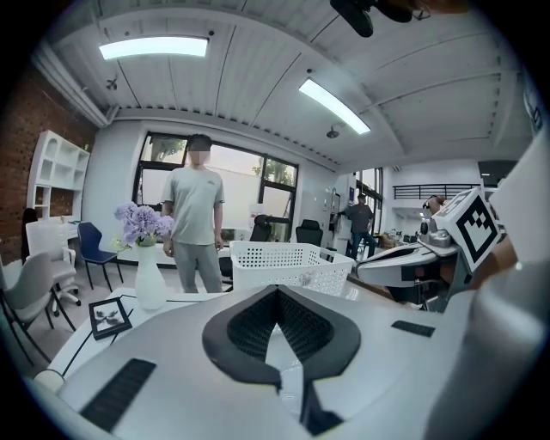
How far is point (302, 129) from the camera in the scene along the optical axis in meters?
2.218

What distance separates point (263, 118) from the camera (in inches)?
79.18

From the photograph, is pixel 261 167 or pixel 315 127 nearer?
pixel 315 127

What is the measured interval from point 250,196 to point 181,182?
1.973m

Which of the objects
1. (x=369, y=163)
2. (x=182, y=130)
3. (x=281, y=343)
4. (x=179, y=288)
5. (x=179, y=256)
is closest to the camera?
(x=281, y=343)

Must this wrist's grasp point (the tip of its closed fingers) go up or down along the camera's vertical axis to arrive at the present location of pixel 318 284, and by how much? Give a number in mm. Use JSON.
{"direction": "down", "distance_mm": 108}

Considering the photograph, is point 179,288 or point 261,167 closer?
point 179,288

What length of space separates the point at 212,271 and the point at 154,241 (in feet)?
2.910

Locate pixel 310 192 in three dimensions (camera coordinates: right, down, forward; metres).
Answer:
(0.816, -0.683, 2.825)

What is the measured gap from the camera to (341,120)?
1757 millimetres

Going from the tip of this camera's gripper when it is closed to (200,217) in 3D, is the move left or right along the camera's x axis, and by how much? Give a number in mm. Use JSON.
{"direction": "left", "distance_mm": 594}

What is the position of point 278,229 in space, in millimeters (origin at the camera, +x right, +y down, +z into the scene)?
(92, 171, 3301)

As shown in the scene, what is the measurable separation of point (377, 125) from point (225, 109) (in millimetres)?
2654

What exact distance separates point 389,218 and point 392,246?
62.57 inches

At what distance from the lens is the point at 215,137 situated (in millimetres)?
2230

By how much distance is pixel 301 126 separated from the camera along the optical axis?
84.42 inches

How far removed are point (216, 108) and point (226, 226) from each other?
2.299 m

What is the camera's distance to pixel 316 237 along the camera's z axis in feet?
7.516

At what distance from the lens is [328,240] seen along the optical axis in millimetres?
3040

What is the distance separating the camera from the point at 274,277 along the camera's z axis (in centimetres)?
25.7

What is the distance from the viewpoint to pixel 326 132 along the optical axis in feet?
7.179

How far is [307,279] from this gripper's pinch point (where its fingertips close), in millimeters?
214

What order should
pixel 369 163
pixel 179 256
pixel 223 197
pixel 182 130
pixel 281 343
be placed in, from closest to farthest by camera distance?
pixel 281 343
pixel 179 256
pixel 223 197
pixel 182 130
pixel 369 163

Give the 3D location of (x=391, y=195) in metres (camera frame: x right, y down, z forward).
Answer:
(6.299, -1.451, 5.529)

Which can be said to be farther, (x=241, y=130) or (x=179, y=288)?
(x=241, y=130)

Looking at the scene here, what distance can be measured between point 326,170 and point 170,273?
14.461 feet

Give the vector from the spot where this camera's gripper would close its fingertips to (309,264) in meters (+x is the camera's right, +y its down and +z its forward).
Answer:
(0.148, 0.131, 0.436)
